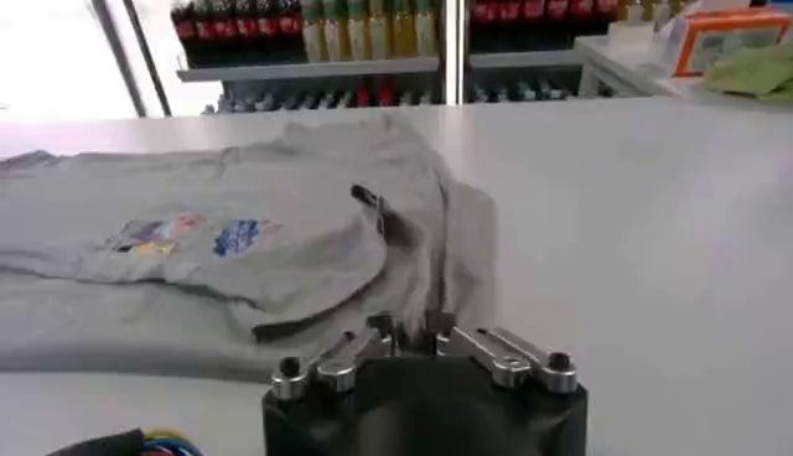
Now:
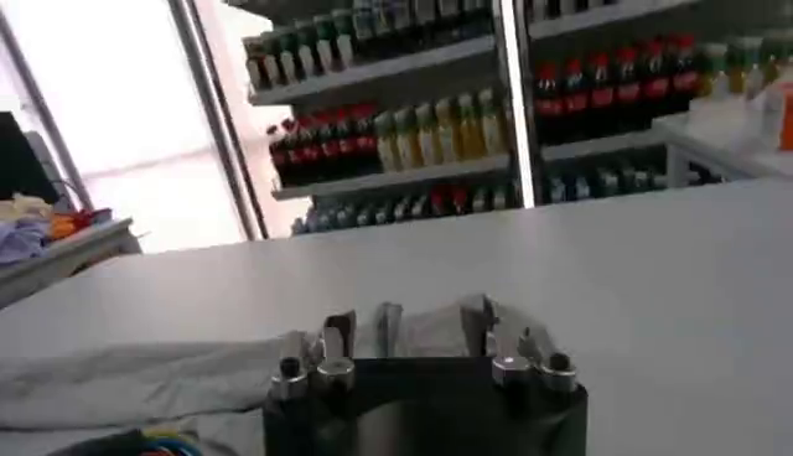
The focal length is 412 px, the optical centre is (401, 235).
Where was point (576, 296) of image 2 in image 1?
[511, 178]
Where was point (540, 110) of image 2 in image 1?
[475, 14]
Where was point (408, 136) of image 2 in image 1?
[337, 23]
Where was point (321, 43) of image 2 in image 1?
out of view
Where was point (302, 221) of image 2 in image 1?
[214, 108]
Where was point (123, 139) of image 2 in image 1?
out of view
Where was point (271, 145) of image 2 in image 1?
[174, 12]
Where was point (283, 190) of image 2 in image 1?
[190, 70]
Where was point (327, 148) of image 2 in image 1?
[244, 25]
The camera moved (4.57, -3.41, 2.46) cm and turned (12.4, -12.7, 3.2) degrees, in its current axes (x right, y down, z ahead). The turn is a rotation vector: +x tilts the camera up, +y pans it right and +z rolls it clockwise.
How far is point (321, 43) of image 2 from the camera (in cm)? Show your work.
Same point in image 1: out of view, so can't triangulate
Depth by eye: about 137.8 cm
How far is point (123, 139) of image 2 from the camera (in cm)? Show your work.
Same point in image 1: out of view, so can't triangulate
Depth by eye: about 248.5 cm
